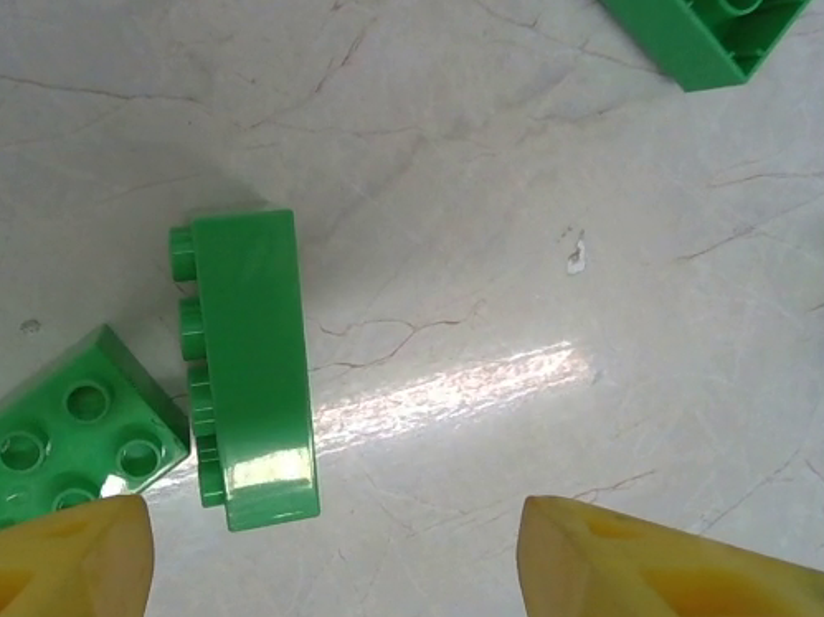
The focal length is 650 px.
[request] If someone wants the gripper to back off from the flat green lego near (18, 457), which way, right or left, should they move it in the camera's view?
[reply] right
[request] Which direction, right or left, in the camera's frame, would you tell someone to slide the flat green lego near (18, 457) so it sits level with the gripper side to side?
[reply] right
